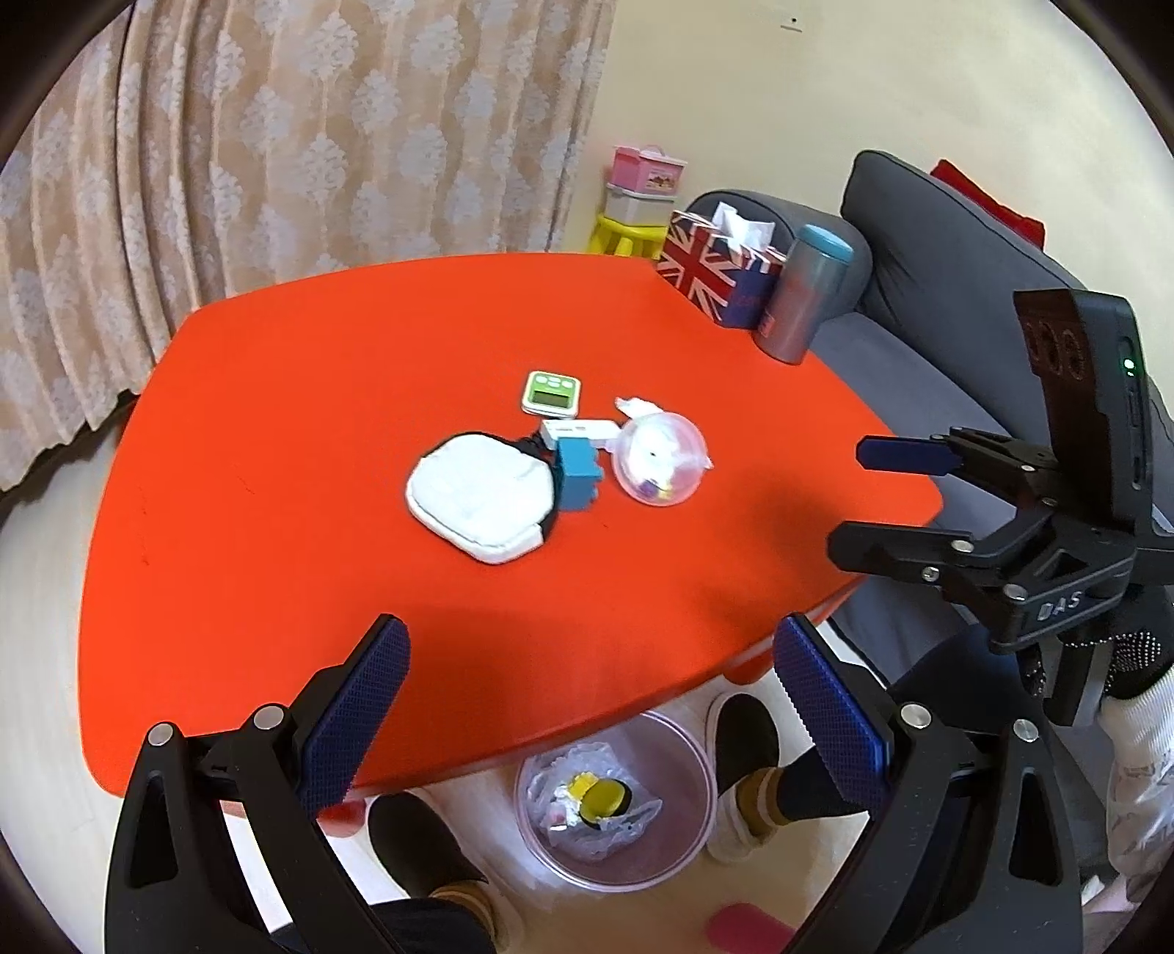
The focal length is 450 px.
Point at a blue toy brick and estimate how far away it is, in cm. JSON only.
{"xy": [579, 472], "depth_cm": 24.8}
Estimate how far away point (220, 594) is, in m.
0.180
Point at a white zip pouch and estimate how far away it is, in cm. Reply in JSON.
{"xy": [480, 494], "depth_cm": 24.3}
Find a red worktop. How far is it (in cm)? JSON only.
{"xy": [293, 440], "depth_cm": 25.9}
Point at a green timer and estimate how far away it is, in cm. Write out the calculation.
Position in the image: (552, 393)
Edge pixels: (524, 390), (578, 401)
Apparent size = √((578 - 524)² + (401 - 390)²) = 55 px
True size ≈ 4.1 cm
Distance from the camera = focal length × true size / apparent size = 450 × 4.1 / 55 = 33.5 cm
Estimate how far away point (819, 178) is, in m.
1.034
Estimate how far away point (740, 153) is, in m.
1.169
